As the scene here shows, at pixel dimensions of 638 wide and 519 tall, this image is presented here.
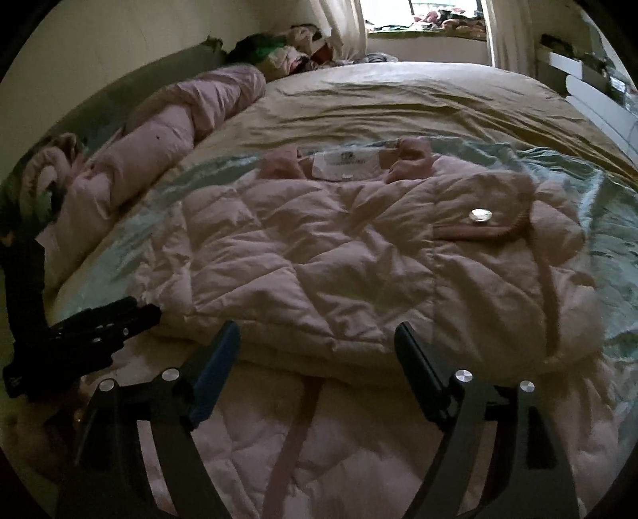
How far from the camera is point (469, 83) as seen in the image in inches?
21.54

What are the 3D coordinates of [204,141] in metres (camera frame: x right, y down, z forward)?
(-0.422, -0.451, 0.760)

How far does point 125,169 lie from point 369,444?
85.8 centimetres

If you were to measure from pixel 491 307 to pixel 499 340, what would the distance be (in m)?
0.02

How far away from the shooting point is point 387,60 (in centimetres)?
157.6

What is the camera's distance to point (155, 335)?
20.9 centimetres

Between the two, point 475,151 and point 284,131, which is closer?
point 475,151

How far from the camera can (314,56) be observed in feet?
4.92

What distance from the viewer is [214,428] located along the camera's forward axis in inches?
5.44

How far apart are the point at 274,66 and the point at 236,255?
181.5 cm

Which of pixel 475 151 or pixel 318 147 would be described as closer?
pixel 475 151

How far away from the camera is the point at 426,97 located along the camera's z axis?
476 mm

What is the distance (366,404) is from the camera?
0.13 m

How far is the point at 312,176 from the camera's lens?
0.30m

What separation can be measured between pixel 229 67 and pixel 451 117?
3.257 feet

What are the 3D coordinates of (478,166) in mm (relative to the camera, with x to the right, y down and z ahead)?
(202, -121, 242)

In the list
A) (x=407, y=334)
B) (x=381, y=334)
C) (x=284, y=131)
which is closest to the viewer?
(x=407, y=334)
